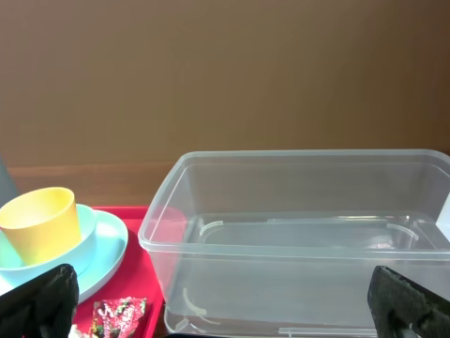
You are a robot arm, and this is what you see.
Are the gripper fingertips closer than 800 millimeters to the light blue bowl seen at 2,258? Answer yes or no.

yes

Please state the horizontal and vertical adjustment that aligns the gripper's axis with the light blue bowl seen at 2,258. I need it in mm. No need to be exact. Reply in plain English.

Go 234 millimeters to the left and 147 millimeters down.

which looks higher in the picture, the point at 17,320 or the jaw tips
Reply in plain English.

In the picture, the jaw tips appear higher than the point at 17,320.

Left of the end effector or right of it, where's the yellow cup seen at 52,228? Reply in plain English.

Pretty sure it's left.

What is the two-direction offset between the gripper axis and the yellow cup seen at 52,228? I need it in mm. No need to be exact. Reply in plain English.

In the gripper's frame, pointing the fingers straight at the yellow cup seen at 52,228 calls for a shift of 170 millimeters to the left and 108 millimeters down.

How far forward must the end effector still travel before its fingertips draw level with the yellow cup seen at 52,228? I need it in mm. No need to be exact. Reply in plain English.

It's 174 millimeters.

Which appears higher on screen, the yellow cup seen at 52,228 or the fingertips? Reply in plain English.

In the picture, the yellow cup seen at 52,228 appears higher than the fingertips.

